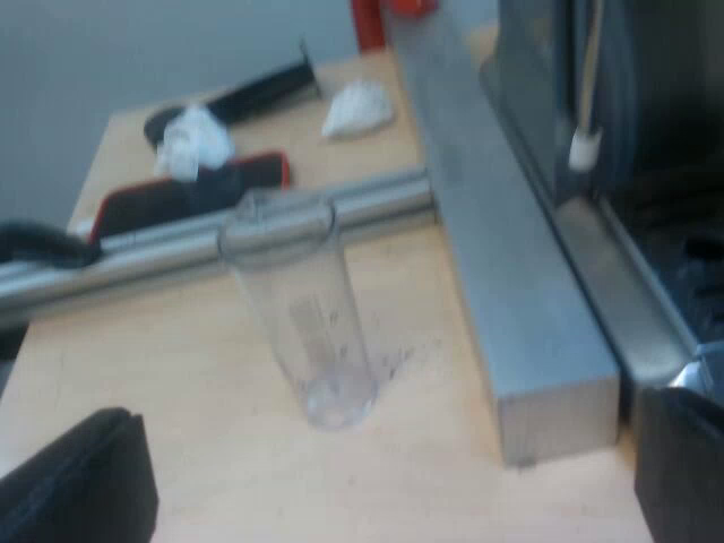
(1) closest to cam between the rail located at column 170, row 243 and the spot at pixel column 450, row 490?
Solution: spot at pixel column 450, row 490
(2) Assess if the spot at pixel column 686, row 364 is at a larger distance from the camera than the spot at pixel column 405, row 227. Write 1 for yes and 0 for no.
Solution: 0
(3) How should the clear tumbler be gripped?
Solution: Close gently around its sides and keep it upright, as it may be fragile.
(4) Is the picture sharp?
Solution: No, the whole picture is rather blurry and soft.
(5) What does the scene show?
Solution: A clear, empty-looking tumbler stands on a pale wooden surface, with metal bars behind it and to its right. Farther back are some crumpled white pieces, a dark object with red edging and a long black item. Dark gripper fingertips show at the lower corners.
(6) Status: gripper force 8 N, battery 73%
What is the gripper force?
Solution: The gripper force is 8 N.
